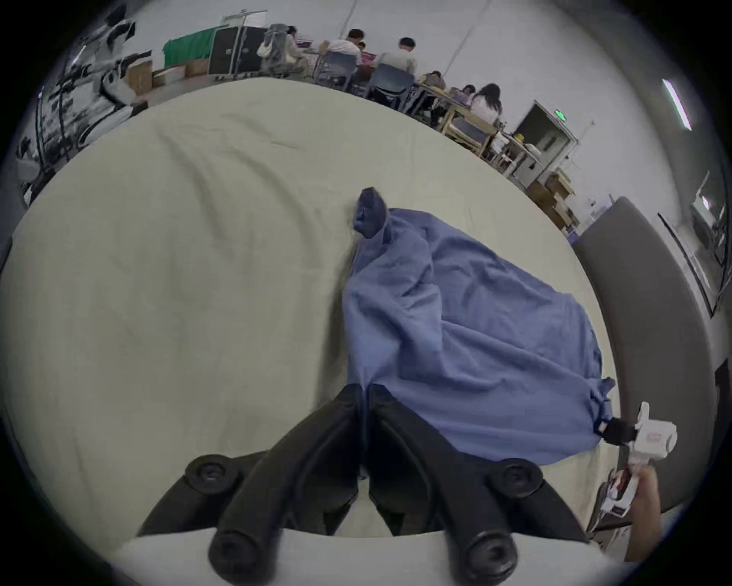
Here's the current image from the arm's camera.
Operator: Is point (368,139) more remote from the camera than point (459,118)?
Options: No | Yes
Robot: No
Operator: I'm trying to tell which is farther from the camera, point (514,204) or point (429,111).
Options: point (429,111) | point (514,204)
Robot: point (429,111)
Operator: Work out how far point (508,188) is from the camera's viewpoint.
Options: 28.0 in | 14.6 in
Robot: 28.0 in
